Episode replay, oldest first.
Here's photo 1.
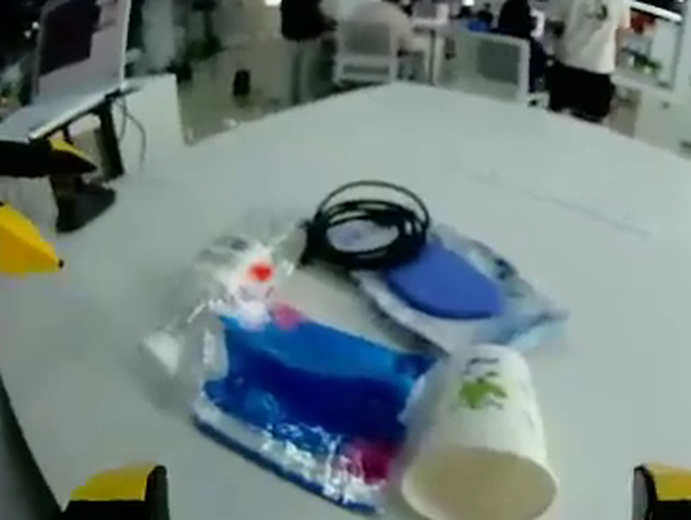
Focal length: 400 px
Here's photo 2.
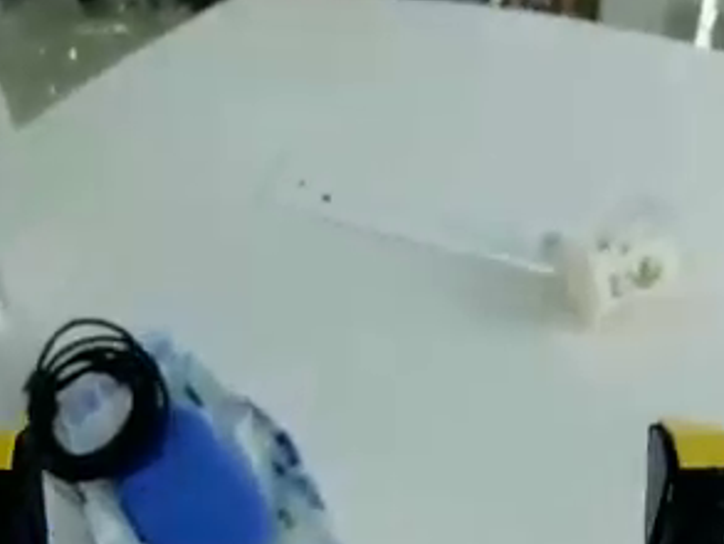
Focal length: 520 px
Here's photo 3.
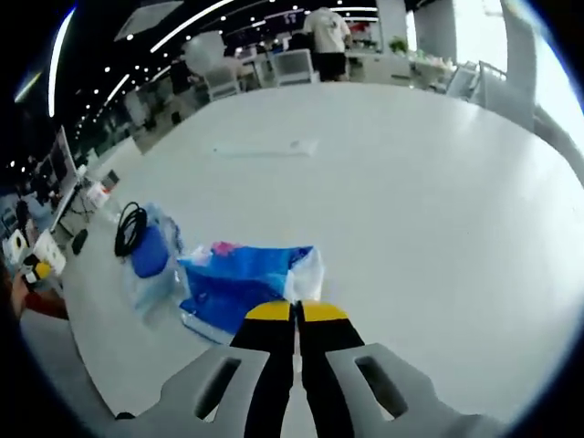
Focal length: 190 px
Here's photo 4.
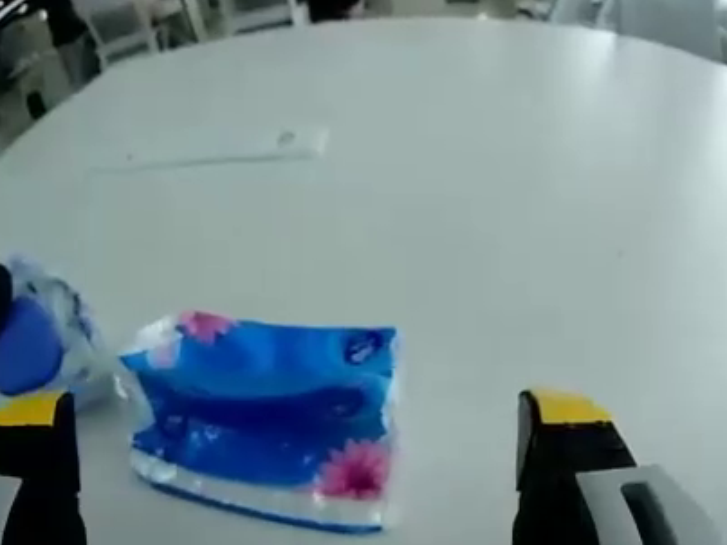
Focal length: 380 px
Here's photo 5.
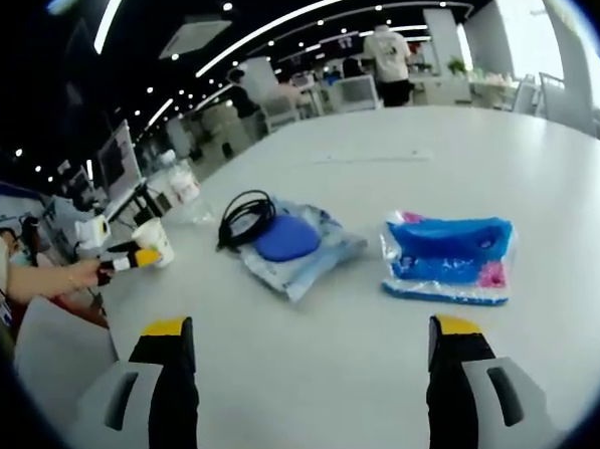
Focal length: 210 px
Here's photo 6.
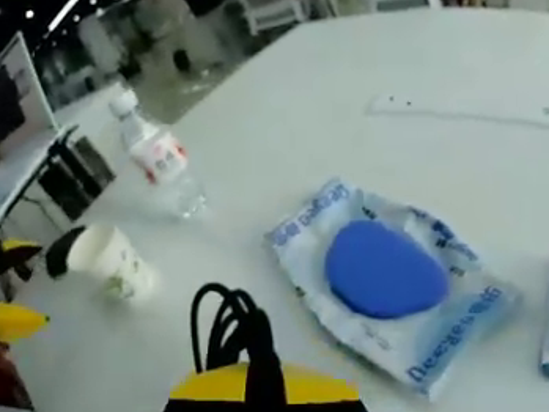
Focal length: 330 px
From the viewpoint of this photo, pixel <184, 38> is 163.4 inches away.
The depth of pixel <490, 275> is 7.9 inches.
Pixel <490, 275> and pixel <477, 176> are 5.0 inches apart.
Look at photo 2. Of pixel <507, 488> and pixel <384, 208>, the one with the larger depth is pixel <384, 208>.
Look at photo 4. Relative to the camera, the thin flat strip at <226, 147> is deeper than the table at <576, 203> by 4.0 inches.
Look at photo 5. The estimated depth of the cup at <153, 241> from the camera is 12.7 inches.
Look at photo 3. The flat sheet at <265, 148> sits 14.3 inches from the camera.
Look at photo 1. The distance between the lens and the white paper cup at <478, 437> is 5.6 inches.
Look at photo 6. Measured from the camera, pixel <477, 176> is 11.4 inches away.
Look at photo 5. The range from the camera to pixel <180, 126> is 165.7 inches.
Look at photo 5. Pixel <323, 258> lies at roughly 8.3 inches from the camera.
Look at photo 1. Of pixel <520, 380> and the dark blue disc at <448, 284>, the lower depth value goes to pixel <520, 380>.
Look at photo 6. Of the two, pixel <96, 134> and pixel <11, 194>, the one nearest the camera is pixel <11, 194>.
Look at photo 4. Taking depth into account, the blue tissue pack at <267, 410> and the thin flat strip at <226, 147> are 12.2 inches apart.
